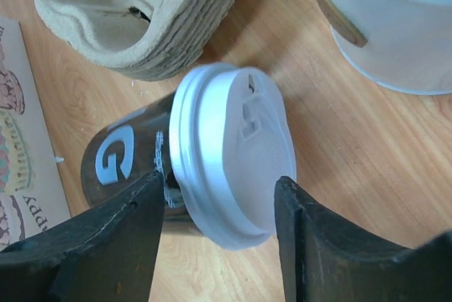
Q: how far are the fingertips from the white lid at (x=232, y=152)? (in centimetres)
1.8 cm

